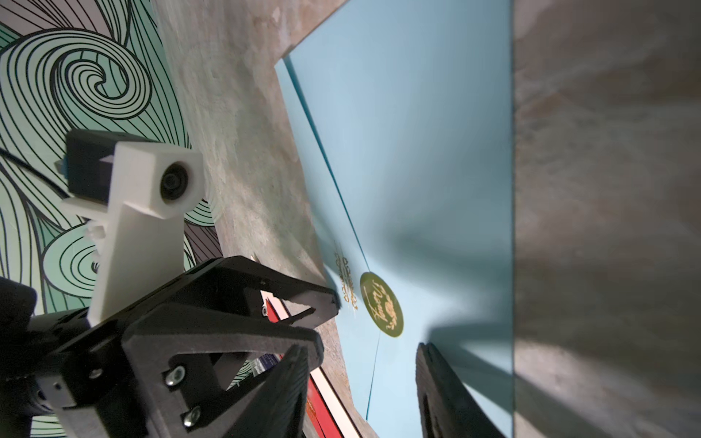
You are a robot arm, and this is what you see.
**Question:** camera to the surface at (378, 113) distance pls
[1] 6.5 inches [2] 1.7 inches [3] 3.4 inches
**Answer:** 3

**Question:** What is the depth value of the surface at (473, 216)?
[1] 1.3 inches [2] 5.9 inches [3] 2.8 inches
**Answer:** 3

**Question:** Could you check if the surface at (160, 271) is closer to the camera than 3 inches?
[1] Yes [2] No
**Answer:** 2

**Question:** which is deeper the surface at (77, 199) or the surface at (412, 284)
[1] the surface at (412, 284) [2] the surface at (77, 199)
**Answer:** 2

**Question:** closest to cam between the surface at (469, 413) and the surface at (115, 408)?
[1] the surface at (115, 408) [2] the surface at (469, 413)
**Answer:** 2

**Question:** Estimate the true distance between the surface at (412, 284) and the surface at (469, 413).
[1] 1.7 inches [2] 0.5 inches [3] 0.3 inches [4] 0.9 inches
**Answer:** 1

